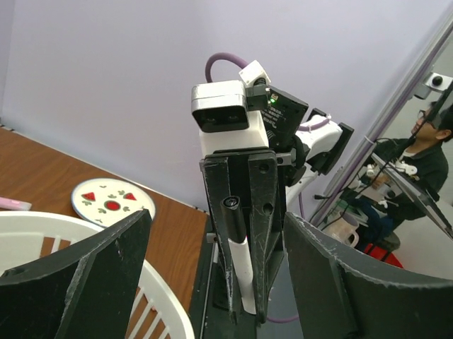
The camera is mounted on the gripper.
> In photo terms, if a rope tied to the plate at pixel [102, 201] is pulled rightwards, does the plate at pixel [102, 201] move toward the centre or away from the centre?
toward the centre
> If the white plastic basket at pixel [32, 236] were pushed a little toward the right edge of the frame, would it get farther from the centre?
no
